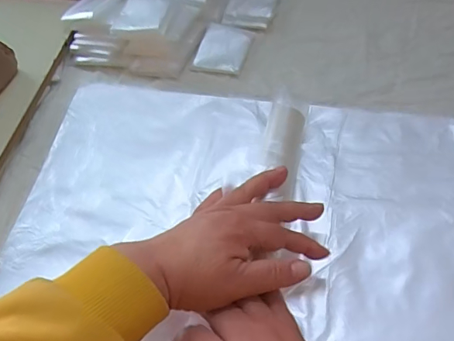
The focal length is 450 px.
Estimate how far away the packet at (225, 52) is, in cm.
57.2
